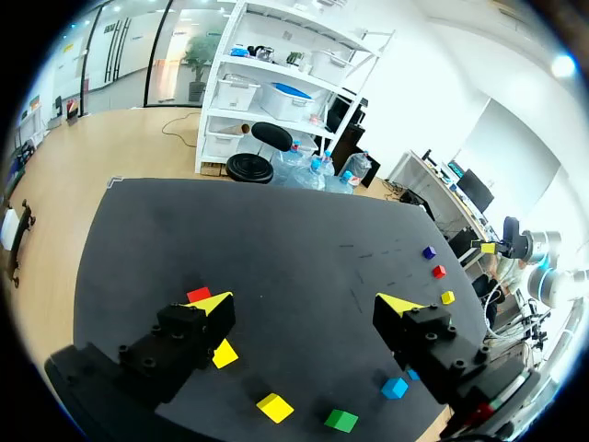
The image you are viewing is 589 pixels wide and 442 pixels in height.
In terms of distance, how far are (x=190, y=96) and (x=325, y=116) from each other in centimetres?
219.3

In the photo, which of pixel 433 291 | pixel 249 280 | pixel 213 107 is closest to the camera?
pixel 249 280

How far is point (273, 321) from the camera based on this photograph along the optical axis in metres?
0.26

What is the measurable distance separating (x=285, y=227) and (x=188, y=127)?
226.6cm

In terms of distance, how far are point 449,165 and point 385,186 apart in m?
1.32

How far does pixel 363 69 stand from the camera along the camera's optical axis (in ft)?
5.10

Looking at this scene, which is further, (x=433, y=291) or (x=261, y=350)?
(x=433, y=291)

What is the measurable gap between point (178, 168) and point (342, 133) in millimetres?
1526

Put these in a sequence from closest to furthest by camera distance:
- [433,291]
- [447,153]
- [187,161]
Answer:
[433,291]
[187,161]
[447,153]

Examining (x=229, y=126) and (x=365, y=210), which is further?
(x=229, y=126)

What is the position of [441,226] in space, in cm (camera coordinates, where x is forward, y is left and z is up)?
(256.5, -223.2, -3.1)

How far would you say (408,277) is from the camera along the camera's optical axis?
441 millimetres

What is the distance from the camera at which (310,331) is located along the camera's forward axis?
10.49 inches

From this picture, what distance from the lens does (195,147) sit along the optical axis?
159.9 centimetres

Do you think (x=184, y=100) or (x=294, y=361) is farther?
(x=184, y=100)

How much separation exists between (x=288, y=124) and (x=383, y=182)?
190.6 cm

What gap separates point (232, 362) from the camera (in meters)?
0.19

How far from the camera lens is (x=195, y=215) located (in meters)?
0.32

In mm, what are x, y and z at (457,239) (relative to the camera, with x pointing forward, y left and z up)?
(1874, -1952, -187)

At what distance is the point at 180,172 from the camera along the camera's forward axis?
1.33 meters

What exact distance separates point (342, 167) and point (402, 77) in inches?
57.01

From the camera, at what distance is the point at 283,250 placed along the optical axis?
1.157ft

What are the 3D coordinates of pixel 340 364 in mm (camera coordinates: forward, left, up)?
(243, -59, -218)
